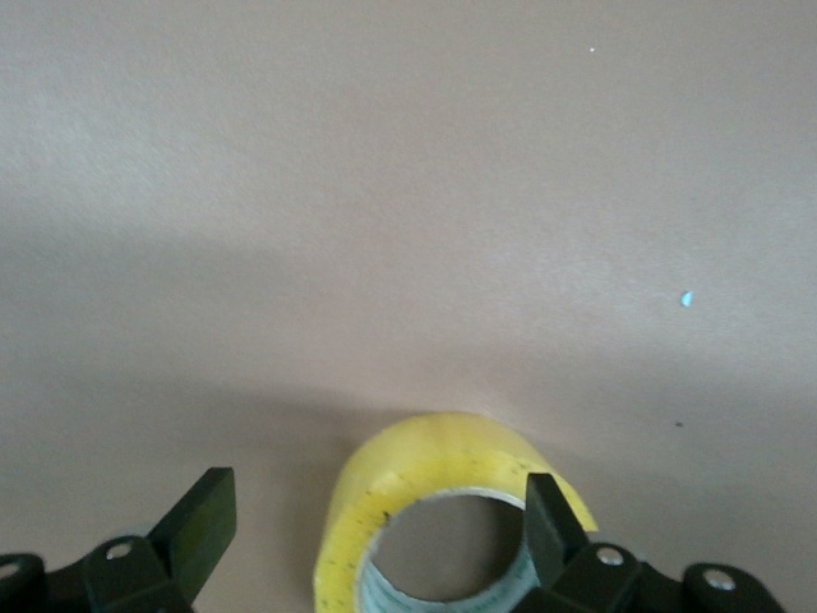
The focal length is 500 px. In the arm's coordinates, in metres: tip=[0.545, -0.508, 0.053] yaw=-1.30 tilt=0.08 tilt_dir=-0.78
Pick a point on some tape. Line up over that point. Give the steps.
Tape: pixel (434, 465)
Spot straight below the gripper: (381, 485)
Gap right in the image ≈ 0.019 m
Gap up in the image ≈ 0.007 m
Image right, in the arm's axes = (cos(yaw), sin(yaw)) = (cos(-1.30), sin(-1.30)) = (0.267, -0.964)
Image up, in the arm's axes = (-sin(yaw), cos(yaw)) = (0.964, 0.267)
Move = gap right × image right + gap up × image up = 0.019 × (0.267, -0.964) + 0.007 × (0.964, 0.267) = (0.012, -0.016) m
Goal = tip + move = (0.545, -0.508) + (0.012, -0.016) = (0.557, -0.524) m
Length of the move = √(0.012² + (-0.016)²) = 0.02000 m
Lined up before moving (within 0.02 m)? 0.02000 ≥ 0.02, so no
